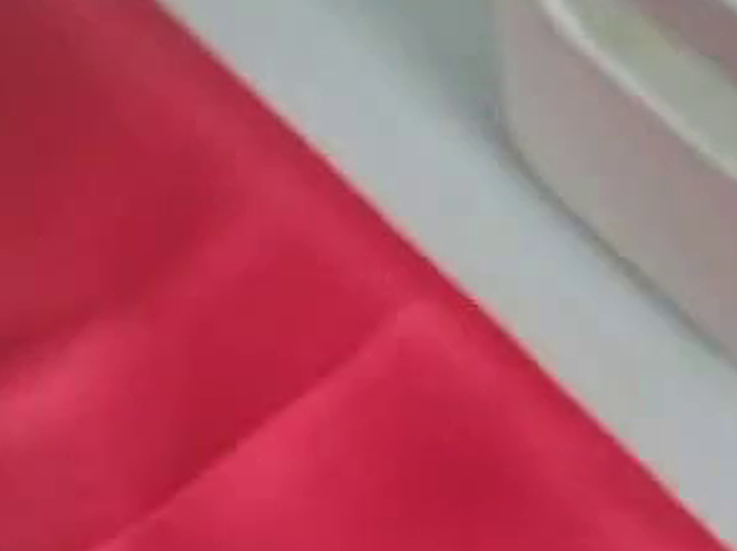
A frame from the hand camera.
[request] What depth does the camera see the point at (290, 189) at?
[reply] 33.7 cm
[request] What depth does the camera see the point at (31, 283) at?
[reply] 33.2 cm
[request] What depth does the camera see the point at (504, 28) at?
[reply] 28.5 cm
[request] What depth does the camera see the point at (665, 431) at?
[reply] 31.3 cm
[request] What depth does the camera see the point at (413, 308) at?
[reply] 32.2 cm
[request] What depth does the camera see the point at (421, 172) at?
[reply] 34.5 cm
